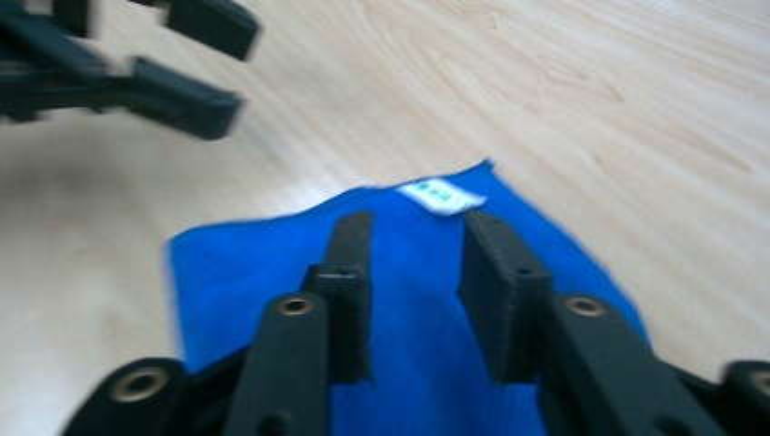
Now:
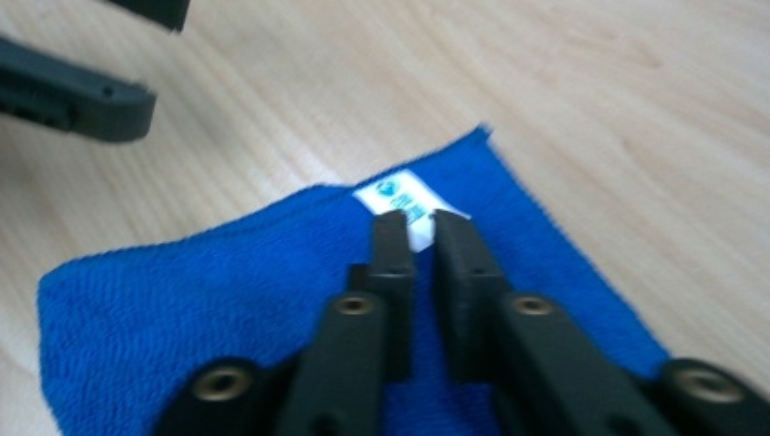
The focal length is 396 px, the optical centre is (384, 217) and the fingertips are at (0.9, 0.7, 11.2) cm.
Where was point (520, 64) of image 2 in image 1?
[513, 98]
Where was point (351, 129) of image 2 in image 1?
[381, 148]
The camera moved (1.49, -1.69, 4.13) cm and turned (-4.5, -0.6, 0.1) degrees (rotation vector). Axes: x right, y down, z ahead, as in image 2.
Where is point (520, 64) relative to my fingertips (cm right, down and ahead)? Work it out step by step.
Match in image 1: (513, 98)
Lens distortion: small
Without the rotation = (513, 98) rotated by (4.5, 0.6, -0.1) degrees = (521, 62)
Shift in y = 62 - 64 = -2 px, too small to triangulate
Depth ≈ 18.7 cm
Right of the camera = (x - centre x) · depth / focal length = (520 - 384) · 18.7 / 396 = 6.4 cm
Down from the camera = (y - centre y) · depth / focal length = (64 - 217) · 18.7 / 396 = -7.2 cm
Offset = (right, down, depth) - fingertips = (6.4, -7.2, 18.7) - (0.9, 0.7, 11.2) = (5.5, -7.9, 7.5) cm
Between the fingers? no
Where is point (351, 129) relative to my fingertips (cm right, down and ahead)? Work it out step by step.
Match in image 1: (381, 148)
Lens distortion: small
Without the rotation = (381, 148) rotated by (4.5, 0.6, -0.1) degrees = (385, 115)
Shift in x = 385 - 351 = 34 px
Pixels from centre = 385 - 384 = 1 px
Depth = (focal length · move right - pixels from centre · move ahead) / shift = (396 · 1.49 - 1 · 4.13) / 34 = (590.04 - 4.13) / 34 = 585.91 / 34 = 17.2 cm
Right of the camera = (x - centre x) · depth / focal length = (351 - 384) · 17.2 / 396 = -1.4 cm
Down from the camera = (y - centre y) · depth / focal length = (129 - 217) · 17.2 / 396 = -3.8 cm
Offset = (right, down, depth) - fingertips = (-1.4, -3.8, 17.2) - (0.9, 0.7, 11.2) = (-2.3, -4.5, 6.0) cm
Between the fingers? no
